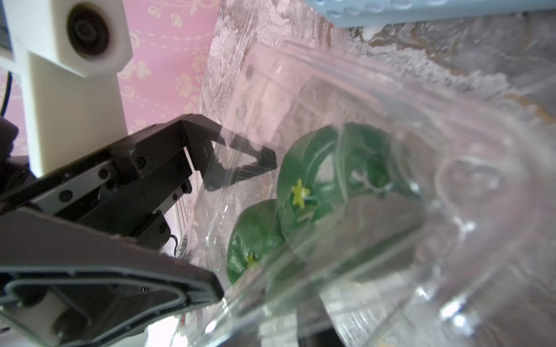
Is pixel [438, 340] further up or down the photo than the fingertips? down
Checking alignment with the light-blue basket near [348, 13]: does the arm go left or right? right
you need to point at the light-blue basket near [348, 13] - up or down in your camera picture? up
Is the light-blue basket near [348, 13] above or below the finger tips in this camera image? above
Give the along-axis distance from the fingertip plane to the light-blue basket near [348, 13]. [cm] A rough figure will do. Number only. 9
